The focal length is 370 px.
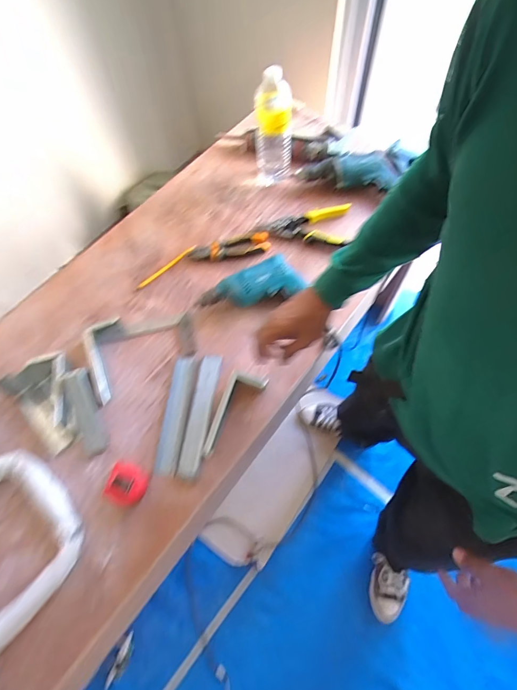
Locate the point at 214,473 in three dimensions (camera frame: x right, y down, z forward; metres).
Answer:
(-0.079, 0.229, 0.672)

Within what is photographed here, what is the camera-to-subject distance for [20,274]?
151.8cm

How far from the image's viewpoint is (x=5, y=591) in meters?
0.598

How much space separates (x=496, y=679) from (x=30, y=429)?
1425 millimetres

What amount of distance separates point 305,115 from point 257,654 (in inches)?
61.12

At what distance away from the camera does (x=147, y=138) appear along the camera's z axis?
1265 mm

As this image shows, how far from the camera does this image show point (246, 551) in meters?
1.198

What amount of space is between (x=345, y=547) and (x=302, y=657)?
32.5 centimetres

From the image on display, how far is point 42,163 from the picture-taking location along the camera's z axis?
1065 mm

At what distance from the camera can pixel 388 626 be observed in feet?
3.763

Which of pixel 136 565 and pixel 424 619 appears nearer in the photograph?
pixel 136 565

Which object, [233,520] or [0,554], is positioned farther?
[233,520]

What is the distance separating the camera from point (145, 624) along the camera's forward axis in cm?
117.8

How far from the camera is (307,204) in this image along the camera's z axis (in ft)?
2.947

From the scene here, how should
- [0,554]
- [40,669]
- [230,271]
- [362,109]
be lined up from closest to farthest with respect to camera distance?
1. [40,669]
2. [0,554]
3. [230,271]
4. [362,109]

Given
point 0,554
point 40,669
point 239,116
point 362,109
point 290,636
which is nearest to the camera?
point 40,669

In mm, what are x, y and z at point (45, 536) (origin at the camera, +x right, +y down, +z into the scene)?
(-360, 324, 643)

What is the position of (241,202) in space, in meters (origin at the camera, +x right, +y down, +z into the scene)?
(-0.042, -0.354, 0.924)

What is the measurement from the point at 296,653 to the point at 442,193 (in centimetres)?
129.5

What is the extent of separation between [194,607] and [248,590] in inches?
7.01

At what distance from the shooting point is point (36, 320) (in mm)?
808

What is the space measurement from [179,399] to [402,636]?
1055 millimetres

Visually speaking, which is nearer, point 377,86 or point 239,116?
point 377,86
